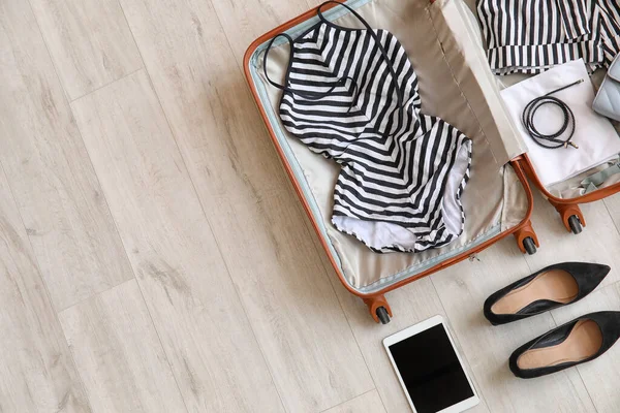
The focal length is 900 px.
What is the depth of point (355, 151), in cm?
178.3
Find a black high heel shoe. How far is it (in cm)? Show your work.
Position in the image: (544, 291)
Edge pixels: (485, 313), (609, 267)
Size in pixels = √((609 − 485)² + (313 − 267)²) = 132 px
Real size ≈ 26.0 cm
Depth = focal length × real size / size in pixels = 900 × 26.0 / 132 = 177.3 cm
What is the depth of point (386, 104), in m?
1.790
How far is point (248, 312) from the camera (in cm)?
185.3
